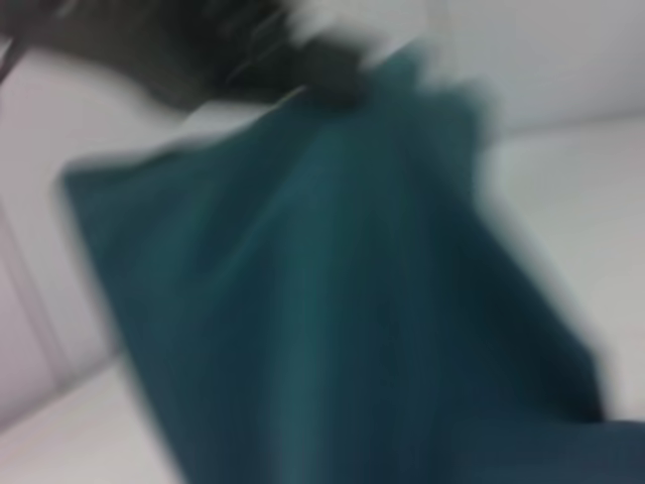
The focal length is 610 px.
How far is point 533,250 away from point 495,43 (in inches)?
20.76

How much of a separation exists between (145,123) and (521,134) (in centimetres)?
61.4

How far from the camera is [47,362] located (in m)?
0.639

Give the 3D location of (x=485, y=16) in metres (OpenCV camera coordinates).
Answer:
(0.250, -0.363, 0.983)

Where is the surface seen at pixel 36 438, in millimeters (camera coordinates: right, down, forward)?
(-260, 173, 549)

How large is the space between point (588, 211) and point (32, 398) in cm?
60.0

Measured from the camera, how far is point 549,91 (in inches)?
37.65

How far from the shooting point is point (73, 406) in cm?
59.1

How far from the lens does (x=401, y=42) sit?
0.995 meters

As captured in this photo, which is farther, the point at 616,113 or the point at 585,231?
the point at 616,113

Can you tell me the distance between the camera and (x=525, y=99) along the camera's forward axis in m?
0.987

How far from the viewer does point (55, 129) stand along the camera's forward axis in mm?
635

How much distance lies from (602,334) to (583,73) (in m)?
0.626

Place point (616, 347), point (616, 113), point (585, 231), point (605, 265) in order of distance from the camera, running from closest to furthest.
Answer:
point (616, 347), point (605, 265), point (585, 231), point (616, 113)

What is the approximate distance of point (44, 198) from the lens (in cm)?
63.1

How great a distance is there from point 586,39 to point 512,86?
13.2cm

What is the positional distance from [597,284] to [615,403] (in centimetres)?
15.7

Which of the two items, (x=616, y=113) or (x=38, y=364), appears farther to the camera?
(x=616, y=113)

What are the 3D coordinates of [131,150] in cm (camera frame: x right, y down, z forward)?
(-22.2, -10.5, 69.2)

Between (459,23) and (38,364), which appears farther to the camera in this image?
(459,23)

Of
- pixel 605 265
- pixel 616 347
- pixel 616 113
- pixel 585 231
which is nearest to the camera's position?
pixel 616 347

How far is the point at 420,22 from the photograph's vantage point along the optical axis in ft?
3.356

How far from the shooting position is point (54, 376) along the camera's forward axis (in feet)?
2.113
